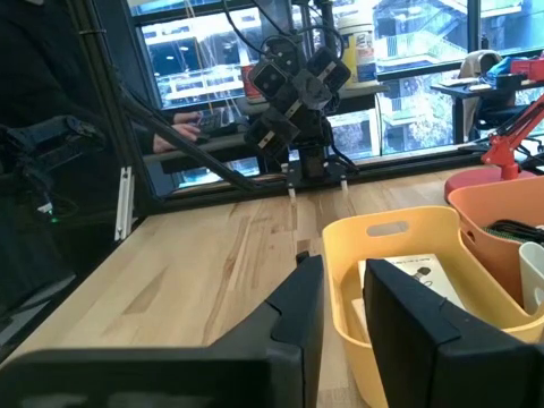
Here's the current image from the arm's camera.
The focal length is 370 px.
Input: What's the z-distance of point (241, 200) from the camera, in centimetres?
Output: 76.6 cm
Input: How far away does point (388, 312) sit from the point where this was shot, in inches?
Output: 3.1 in
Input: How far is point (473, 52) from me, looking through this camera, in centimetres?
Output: 280.6 cm
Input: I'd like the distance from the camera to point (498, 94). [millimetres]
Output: 2200 mm
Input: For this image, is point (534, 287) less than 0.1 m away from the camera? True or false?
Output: false
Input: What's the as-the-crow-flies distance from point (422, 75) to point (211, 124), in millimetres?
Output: 2627 mm
